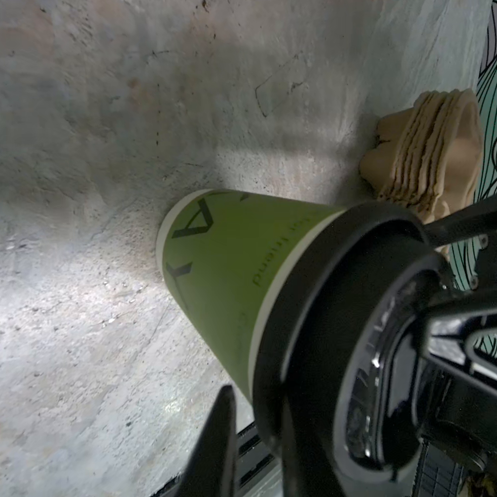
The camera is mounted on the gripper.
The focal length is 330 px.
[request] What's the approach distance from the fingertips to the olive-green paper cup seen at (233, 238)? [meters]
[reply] 0.048
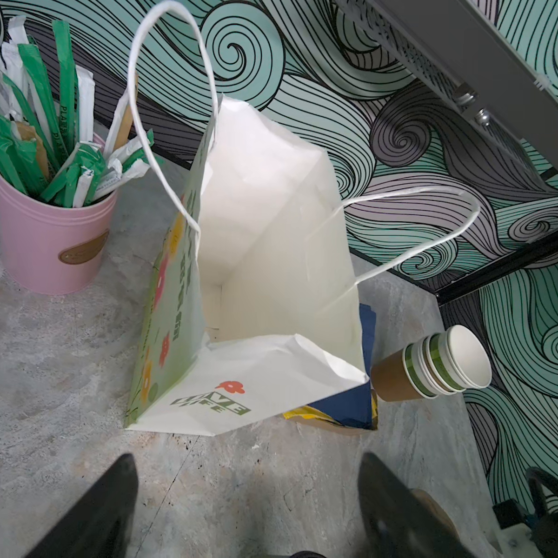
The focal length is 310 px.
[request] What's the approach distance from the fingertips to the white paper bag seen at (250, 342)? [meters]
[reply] 0.081
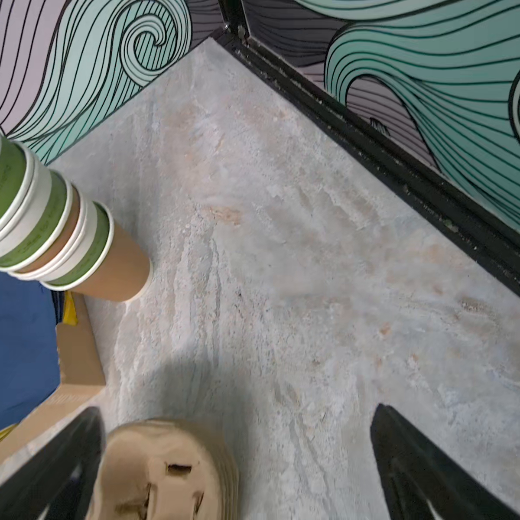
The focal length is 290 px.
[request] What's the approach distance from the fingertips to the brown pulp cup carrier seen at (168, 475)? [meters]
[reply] 0.069
